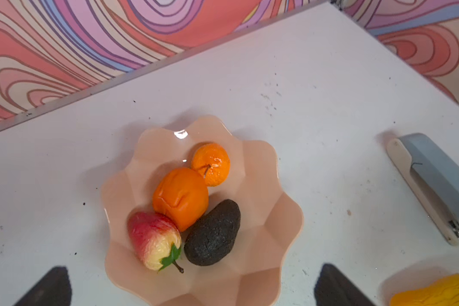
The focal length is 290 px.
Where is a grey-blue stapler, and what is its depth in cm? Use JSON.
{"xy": [442, 189], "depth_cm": 39.8}
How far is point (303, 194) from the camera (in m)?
0.44
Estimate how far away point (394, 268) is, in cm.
38.5
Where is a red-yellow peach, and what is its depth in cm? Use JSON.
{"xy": [154, 238], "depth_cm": 33.6}
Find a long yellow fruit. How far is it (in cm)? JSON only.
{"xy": [433, 305], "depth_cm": 32.5}
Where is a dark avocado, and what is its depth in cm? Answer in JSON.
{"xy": [212, 233], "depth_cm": 35.7}
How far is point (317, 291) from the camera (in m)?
0.10
